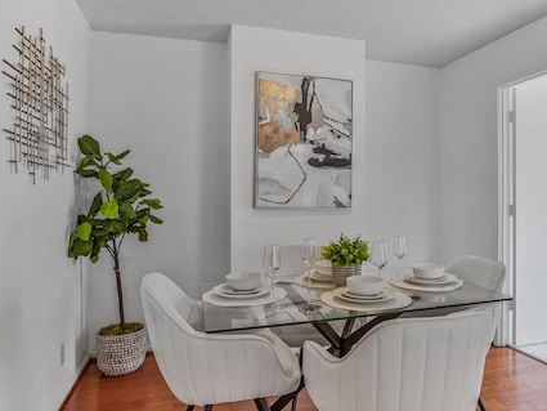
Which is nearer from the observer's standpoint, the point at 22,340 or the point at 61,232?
the point at 22,340

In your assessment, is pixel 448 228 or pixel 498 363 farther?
pixel 448 228

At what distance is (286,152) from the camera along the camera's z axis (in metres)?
3.19

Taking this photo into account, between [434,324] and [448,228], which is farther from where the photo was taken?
[448,228]

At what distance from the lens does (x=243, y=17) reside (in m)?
2.97

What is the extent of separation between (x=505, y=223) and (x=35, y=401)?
10.7ft

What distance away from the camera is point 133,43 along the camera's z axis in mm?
3378

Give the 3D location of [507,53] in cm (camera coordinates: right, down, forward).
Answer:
(185, -120, 309)

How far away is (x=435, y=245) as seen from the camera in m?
3.99

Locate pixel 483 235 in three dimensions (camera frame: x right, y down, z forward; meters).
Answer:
(1.80, 0.25, 3.43)

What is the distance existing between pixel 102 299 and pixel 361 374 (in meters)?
2.63

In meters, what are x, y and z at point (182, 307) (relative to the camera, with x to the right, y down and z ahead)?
(-0.46, 0.52, 2.25)

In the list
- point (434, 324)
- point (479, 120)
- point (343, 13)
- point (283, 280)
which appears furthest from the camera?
point (479, 120)

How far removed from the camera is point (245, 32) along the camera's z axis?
123 inches

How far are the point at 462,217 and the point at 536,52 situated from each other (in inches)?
59.3

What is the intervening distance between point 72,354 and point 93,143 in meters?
1.38

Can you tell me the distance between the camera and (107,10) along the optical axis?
2969 mm

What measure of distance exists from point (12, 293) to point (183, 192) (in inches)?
67.2

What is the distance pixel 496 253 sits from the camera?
129 inches

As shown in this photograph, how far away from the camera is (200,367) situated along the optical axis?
1.74m

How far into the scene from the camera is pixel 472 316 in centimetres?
126

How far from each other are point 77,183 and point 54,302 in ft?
3.03

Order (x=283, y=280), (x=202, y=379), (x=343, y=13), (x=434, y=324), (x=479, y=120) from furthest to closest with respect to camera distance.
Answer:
(x=479, y=120)
(x=343, y=13)
(x=283, y=280)
(x=202, y=379)
(x=434, y=324)
